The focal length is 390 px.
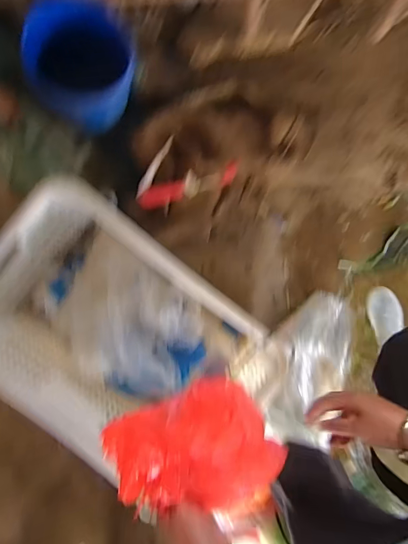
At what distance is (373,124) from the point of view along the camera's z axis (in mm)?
1243

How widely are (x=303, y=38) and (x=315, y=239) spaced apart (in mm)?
646

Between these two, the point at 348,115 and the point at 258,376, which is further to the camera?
the point at 348,115

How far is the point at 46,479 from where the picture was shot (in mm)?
1365

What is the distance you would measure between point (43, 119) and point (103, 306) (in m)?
0.57

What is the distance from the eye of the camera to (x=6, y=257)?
920 mm

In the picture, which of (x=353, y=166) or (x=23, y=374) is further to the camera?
(x=353, y=166)

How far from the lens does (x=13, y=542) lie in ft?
4.35

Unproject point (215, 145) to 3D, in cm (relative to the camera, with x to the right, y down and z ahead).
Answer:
(3.5, -38.4, 118.2)

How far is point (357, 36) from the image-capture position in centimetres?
122.9

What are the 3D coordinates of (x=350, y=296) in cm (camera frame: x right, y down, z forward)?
(49.2, 8.1, 129.9)

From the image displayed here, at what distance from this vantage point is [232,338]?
1198 millimetres

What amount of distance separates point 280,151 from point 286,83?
0.728 ft

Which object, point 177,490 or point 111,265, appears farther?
point 111,265

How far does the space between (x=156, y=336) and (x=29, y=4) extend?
3.287 feet

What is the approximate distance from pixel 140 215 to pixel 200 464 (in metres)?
0.76

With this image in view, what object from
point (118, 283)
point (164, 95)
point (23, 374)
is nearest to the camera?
point (23, 374)

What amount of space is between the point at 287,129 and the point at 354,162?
249 mm

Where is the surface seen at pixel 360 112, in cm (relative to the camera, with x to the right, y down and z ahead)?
(50.1, -51.3, 124.6)

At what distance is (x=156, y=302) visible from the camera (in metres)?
1.08

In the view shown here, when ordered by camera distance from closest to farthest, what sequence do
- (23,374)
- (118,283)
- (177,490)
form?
(177,490) → (23,374) → (118,283)

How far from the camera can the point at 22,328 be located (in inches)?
43.87

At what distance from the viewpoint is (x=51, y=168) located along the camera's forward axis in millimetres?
1190
